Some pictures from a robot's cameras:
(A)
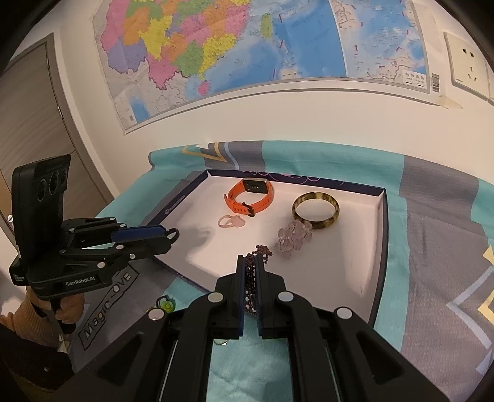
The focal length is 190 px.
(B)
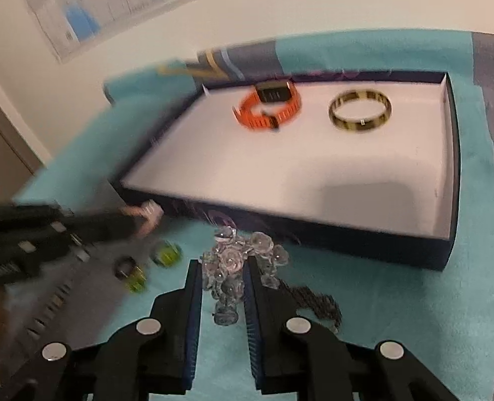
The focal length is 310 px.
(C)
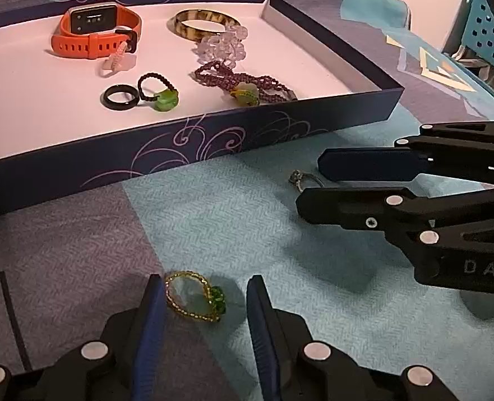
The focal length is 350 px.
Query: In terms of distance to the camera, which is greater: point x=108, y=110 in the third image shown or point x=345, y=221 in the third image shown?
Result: Point x=108, y=110 in the third image shown sits farther back.
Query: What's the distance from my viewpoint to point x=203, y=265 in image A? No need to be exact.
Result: Its depth is about 9 inches.
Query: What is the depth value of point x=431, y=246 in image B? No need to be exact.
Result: It's about 5 inches away.
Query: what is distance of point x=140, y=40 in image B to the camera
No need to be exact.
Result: Estimated at 19 inches.
